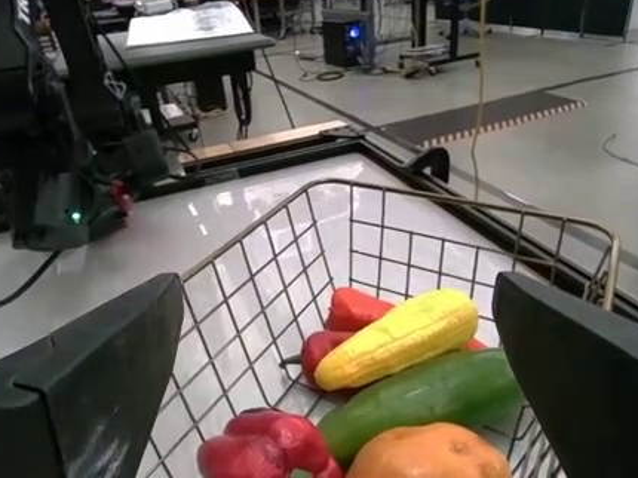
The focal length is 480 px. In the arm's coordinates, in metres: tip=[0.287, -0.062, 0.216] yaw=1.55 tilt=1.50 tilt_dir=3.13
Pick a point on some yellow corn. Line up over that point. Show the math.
Yellow corn: pixel (398, 337)
Where the gripper would land: below the image
Gap right in the image ≈ 0.044 m
Gap up in the image ≈ 0.159 m
Image right, in the arm's axes = (cos(yaw), sin(yaw)) = (cos(1.55), sin(1.55)) = (0.021, 1.000)
Image up, in the arm's axes = (-sin(yaw), cos(yaw)) = (-1.000, 0.021)
Move = gap right × image right + gap up × image up = 0.044 × (0.021, 1.000) + 0.159 × (-1.000, 0.021) = (-0.158, 0.047) m
Goal = tip + move = (0.287, -0.062) + (-0.158, 0.047) = (0.129, -0.015) m
Length of the move = √((-0.158)² + 0.047²) = 0.165 m
Lined up to begin with (within 0.02 m)? 0.165 ≥ 0.02, so no
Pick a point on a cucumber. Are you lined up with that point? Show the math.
Cucumber: pixel (436, 398)
Where the gripper would land: below the image
Gap right in the image ≈ 0.062 m
Gap up in the image ≈ 0.129 m
Image right, in the arm's axes = (cos(yaw), sin(yaw)) = (cos(1.55), sin(1.55)) = (0.021, 1.000)
Image up, in the arm's axes = (-sin(yaw), cos(yaw)) = (-1.000, 0.021)
Move = gap right × image right + gap up × image up = 0.062 × (0.021, 1.000) + 0.129 × (-1.000, 0.021) = (-0.128, 0.065) m
Goal = tip + move = (0.287, -0.062) + (-0.128, 0.065) = (0.159, 0.003) m
Length of the move = √((-0.128)² + 0.065²) = 0.144 m
Lined up (within 0.02 m)? 0.144 ≥ 0.02, so no
